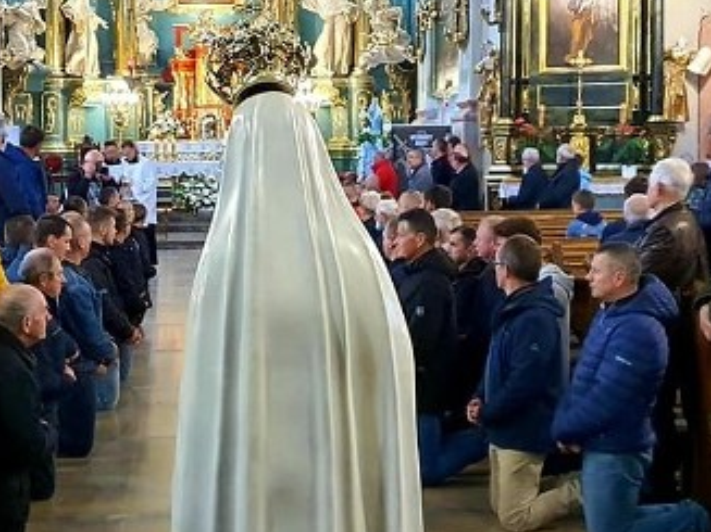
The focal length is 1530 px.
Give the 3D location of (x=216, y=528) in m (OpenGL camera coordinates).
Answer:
(-0.24, -0.45, -2.63)

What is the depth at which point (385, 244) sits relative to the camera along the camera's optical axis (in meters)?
9.08

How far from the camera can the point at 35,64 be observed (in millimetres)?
25751

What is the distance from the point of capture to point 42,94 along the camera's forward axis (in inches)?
1056

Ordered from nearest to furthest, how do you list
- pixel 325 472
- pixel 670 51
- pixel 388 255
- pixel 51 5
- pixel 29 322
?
pixel 325 472
pixel 29 322
pixel 388 255
pixel 670 51
pixel 51 5

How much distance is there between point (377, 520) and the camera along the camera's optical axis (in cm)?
270

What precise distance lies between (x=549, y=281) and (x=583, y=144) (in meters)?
11.5

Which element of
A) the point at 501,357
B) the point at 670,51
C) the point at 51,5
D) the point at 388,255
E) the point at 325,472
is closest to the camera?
the point at 325,472

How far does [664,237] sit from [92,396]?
10.9 ft

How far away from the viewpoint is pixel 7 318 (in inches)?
229

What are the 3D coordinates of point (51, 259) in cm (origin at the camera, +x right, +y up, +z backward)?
(-138, 3, -689)

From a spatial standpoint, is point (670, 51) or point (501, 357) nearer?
point (501, 357)

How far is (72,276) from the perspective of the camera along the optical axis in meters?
8.29

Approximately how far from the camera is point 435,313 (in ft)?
24.9

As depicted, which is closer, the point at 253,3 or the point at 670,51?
the point at 670,51

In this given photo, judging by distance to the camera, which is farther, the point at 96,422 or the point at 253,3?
the point at 253,3

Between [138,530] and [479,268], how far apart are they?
2382 millimetres

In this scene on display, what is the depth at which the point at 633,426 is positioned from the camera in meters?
6.31

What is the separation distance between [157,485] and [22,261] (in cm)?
143

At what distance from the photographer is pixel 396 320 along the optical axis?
2.74 metres

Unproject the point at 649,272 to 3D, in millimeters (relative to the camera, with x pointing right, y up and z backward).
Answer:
(1292, -28, -6835)

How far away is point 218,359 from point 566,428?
3.92 meters

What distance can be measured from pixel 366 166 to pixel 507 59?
2.51 metres
